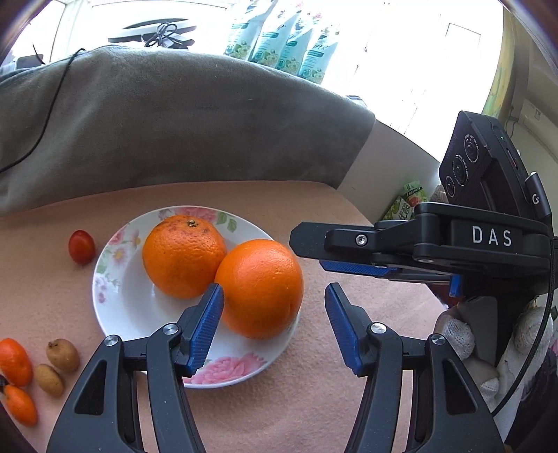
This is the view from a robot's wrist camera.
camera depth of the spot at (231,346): 143 mm
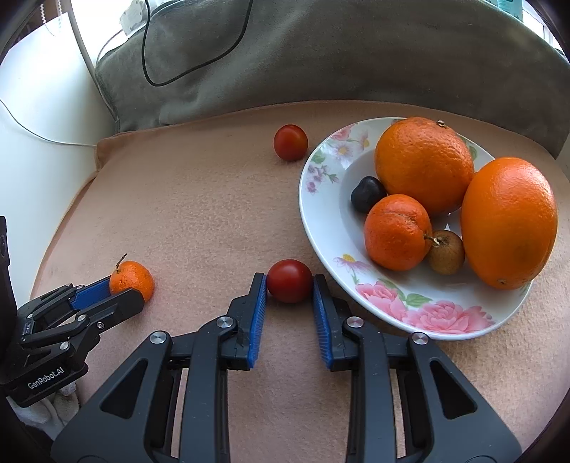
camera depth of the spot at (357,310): 110 mm
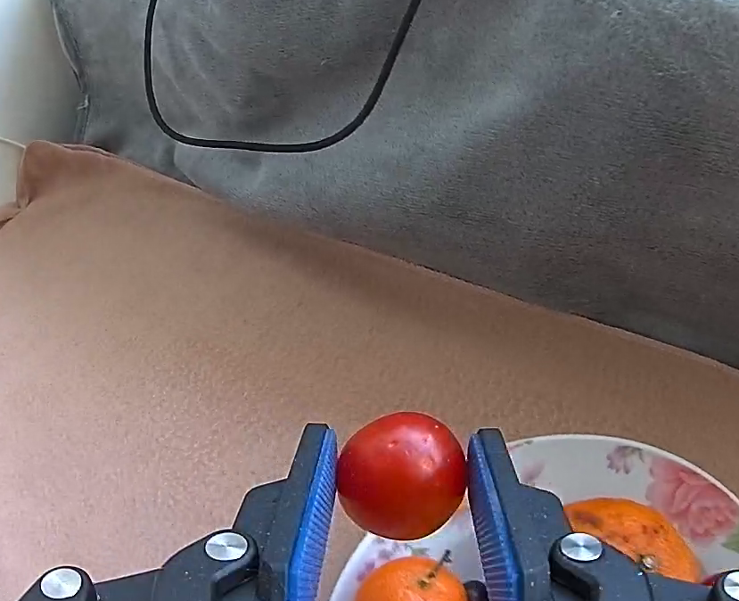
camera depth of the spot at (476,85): 203 mm
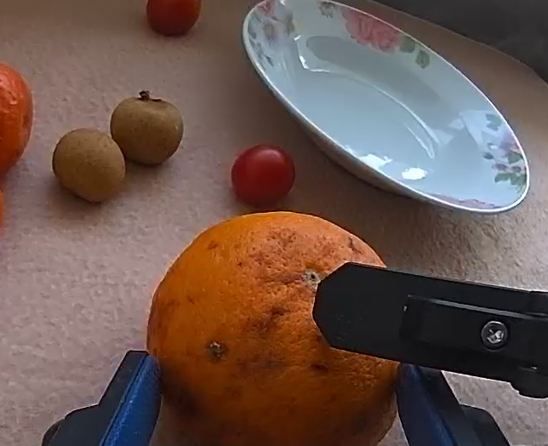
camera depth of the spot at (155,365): 118 mm
